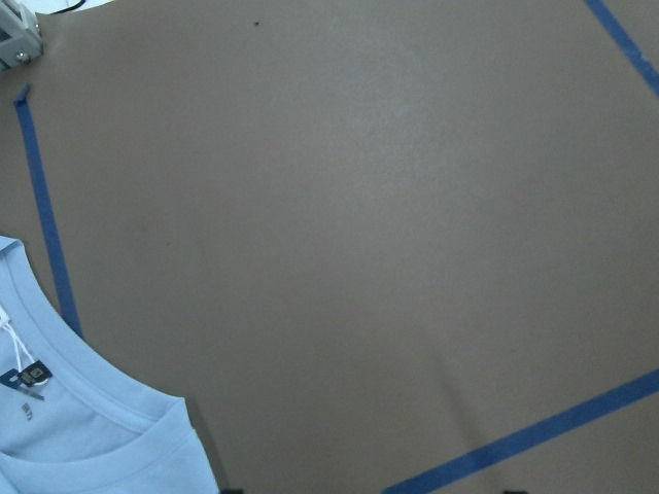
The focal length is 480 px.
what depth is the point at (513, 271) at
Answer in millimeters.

275 mm

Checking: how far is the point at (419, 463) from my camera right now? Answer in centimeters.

25.1 cm

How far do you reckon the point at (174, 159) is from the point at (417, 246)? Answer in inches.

6.9 in

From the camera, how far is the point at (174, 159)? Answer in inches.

12.9 in

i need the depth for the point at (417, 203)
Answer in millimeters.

295 mm

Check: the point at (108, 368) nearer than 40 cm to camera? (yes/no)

yes

